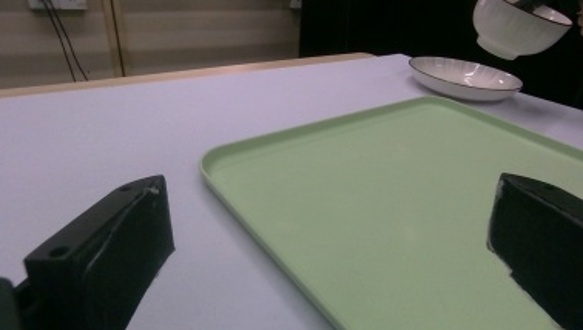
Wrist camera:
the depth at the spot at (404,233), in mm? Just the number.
236
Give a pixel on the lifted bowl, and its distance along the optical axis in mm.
(517,23), 409 mm
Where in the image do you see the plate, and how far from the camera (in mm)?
(466,76), 598 mm
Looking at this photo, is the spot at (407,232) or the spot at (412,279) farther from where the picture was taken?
spot at (407,232)
